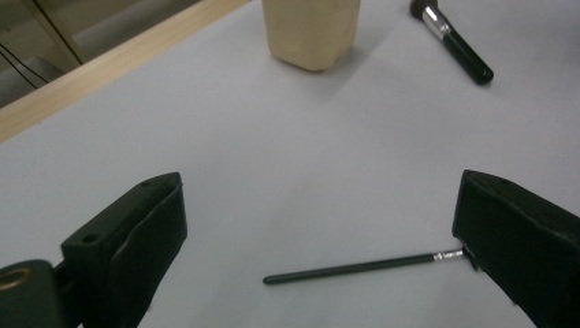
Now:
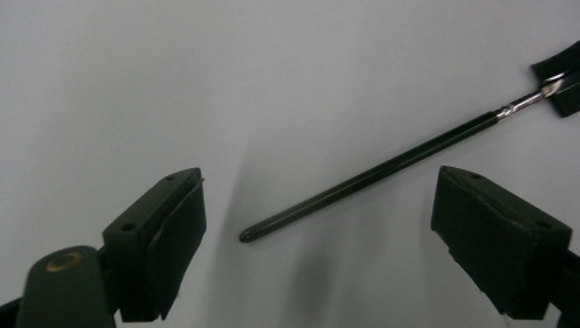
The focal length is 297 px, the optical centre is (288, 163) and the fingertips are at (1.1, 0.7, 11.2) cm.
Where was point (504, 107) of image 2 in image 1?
[439, 252]
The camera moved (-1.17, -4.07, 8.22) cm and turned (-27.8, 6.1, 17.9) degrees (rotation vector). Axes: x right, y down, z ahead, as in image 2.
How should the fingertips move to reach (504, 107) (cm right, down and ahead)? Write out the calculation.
In image 1: (439, 252)
Lens distortion: small
Corrected for the turn = (439, 252) rotated by (27.8, -6.1, -17.9) degrees = (399, 62)
Shift in x = 399 - 504 = -105 px
Pixels from centre = 399 - 288 = 111 px
Depth = (focal length * move right - pixels from centre * move ahead) / shift = (297 * (-1.17) - 111 * 8.22) / (-105) = (-347.49 - 912.42) / (-105) = -1259.91 / (-105) = 12.0 cm
Right of the camera = (x - centre x) * depth / focal length = (504 - 288) * 12.0 / 297 = 8.7 cm
Down from the camera = (y - centre y) * depth / focal length = (107 - 163) * 12.0 / 297 = -2.3 cm
From the fingertips = (right, down, depth) - fingertips = (8.7, -2.3, 12.0) - (1.1, 0.7, 11.2) = (7.6, -3.0, 0.8) cm
Between the fingers? no
